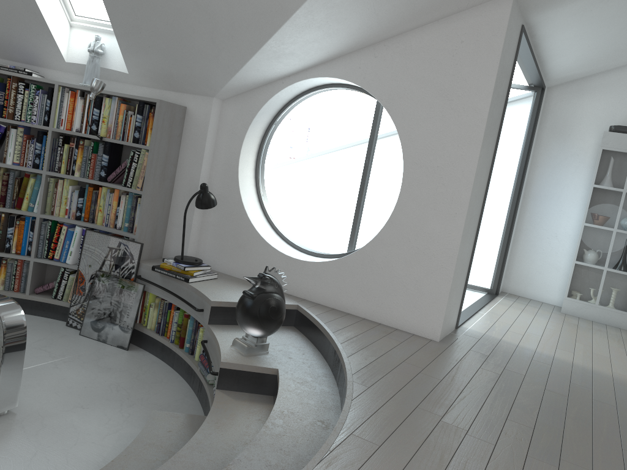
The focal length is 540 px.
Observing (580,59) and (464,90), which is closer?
(464,90)

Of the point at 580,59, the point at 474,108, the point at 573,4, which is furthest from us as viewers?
the point at 580,59

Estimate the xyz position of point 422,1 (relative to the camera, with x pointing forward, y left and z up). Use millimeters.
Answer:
(3529, -707, 1413)

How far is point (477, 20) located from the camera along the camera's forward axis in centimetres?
374

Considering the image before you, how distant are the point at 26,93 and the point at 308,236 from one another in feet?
66.9

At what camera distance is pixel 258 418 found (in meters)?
2.97

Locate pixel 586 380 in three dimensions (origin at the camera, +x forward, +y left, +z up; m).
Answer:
(3.62, -1.82, -1.08)

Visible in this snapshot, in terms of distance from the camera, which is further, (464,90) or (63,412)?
(464,90)

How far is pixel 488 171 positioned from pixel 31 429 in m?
3.50

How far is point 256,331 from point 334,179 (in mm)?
21521

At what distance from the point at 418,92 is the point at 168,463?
289cm

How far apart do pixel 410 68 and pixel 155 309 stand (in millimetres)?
2781

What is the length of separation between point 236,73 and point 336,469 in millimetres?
3080

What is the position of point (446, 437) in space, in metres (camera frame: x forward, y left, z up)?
(2.39, -0.59, -0.97)

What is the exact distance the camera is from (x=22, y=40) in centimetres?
459

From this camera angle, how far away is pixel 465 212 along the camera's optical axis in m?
3.79

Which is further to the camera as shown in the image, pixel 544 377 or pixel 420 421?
pixel 544 377

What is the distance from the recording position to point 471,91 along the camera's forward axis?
377 cm

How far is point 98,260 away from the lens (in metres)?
4.63

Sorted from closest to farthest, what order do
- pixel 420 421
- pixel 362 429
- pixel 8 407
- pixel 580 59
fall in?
pixel 362 429 → pixel 420 421 → pixel 8 407 → pixel 580 59

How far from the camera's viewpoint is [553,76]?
5883 millimetres

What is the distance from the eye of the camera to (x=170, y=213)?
191 inches

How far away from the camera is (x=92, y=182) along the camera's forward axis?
466 cm
